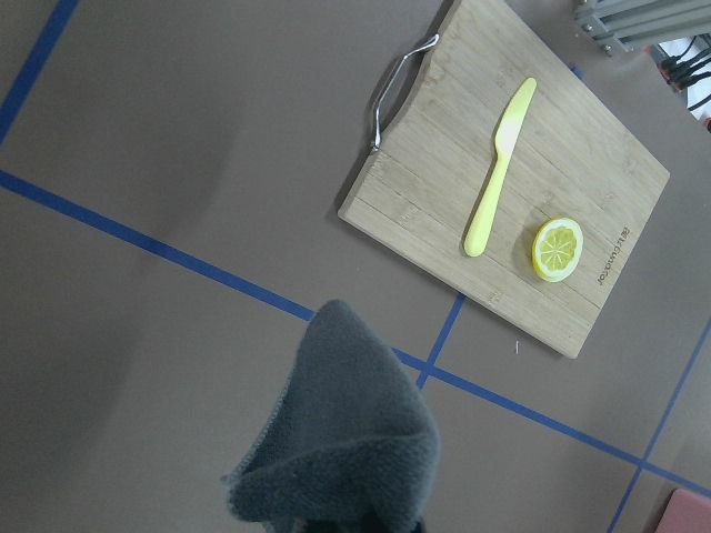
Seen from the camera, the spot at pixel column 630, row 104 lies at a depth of 55.7 cm.
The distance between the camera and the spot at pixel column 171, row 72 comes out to 37.0 cm.
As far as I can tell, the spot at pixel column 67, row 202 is 35.8 cm from the camera.
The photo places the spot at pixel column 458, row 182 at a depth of 46.9 cm.
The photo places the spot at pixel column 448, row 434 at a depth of 53.7 cm.
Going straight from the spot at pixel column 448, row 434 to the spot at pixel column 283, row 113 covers 35.6 cm.
